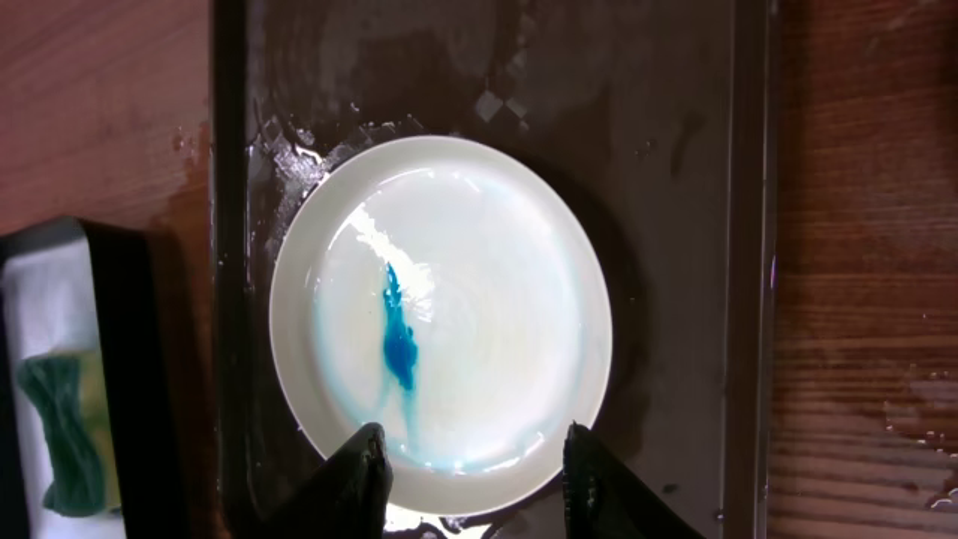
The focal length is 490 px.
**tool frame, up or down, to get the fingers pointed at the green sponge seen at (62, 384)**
down

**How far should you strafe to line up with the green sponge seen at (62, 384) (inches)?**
left 11.6 in

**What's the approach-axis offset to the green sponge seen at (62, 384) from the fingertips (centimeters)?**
roughly 20.3 cm

